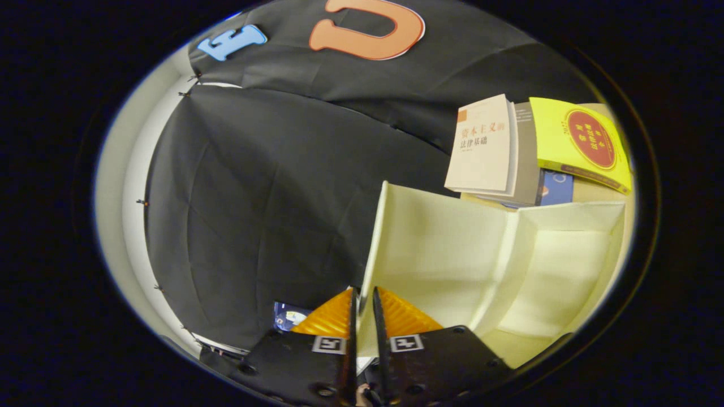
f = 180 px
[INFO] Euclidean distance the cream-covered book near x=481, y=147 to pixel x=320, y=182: 60.1 centimeters.
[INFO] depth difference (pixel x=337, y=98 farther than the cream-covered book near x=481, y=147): 27.9 centimeters.
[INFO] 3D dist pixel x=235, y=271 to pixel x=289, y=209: 47.7 centimeters.
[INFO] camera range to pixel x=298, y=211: 74.8 centimeters.
